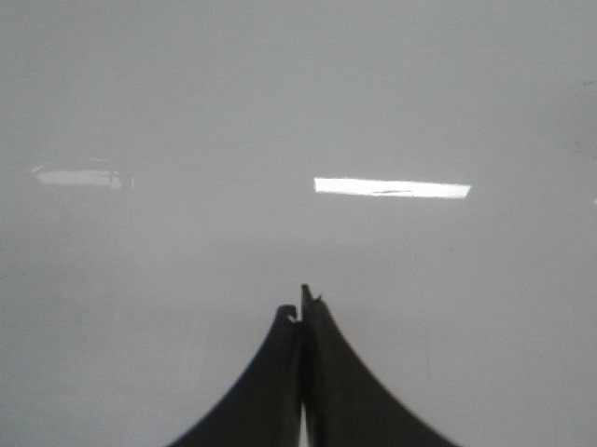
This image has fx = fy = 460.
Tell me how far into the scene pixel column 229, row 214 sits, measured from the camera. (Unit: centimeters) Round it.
I'd estimate 42 cm.
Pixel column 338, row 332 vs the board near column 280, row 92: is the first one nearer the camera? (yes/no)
Yes
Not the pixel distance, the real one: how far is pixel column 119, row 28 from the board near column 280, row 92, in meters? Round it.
The distance is about 0.16 m.
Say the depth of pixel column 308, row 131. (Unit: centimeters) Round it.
41 cm.
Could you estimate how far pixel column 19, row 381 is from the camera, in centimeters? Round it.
About 44 cm from the camera.
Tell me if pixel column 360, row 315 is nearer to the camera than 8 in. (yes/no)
No
